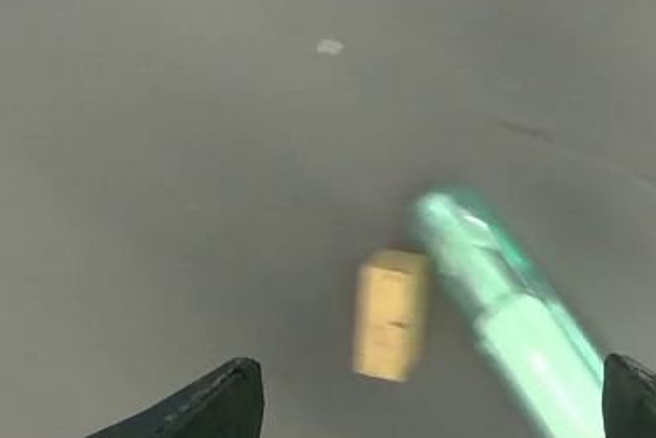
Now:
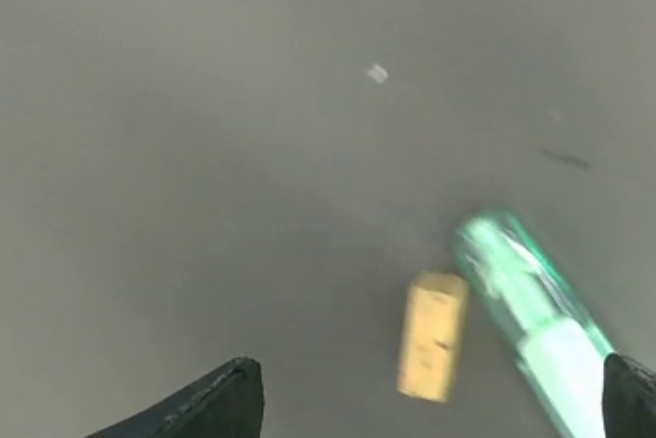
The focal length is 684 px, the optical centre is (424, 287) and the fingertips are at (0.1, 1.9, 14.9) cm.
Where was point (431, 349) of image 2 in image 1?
[387, 329]
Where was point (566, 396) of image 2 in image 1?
[531, 377]
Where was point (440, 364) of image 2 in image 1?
[397, 343]
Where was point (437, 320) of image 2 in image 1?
[392, 299]
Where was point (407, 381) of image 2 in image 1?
[364, 361]
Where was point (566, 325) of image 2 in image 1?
[525, 302]
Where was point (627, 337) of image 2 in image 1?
[591, 315]
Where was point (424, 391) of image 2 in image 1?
[382, 371]
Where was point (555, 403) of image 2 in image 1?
[520, 383]
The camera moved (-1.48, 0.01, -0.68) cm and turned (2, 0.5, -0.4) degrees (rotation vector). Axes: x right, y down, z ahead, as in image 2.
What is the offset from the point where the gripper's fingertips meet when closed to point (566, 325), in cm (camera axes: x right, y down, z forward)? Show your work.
Same point in image 1: (525, 302)
Lens distortion: small
With the camera's turn undone = (525, 302) rotated by (-2, -0.5, 0.4) degrees = (519, 327)
Disparity in x = 519 - 566 = -47 px
Pixels from centre = 519 - 424 = 95 px
Depth = (focal length * move right - pixels from centre * move ahead) / disparity = (684 * (-1.48) - 95 * (-0.68)) / (-47) = (-1012.32 - (-64.6)) / (-47) = -947.72 / (-47) = 20.2 cm
Right of the camera = (x - centre x) * depth / focal length = (566 - 424) * 20.2 / 684 = 4.2 cm
Down from the camera = (y - centre y) * depth / focal length = (325 - 287) * 20.2 / 684 = 1.1 cm
From the fingertips = (right, down, depth) - fingertips = (4.2, 1.1, 20.2) - (0.1, 1.9, 14.9) = (4.1, -0.8, 5.3) cm
Between the fingers? no
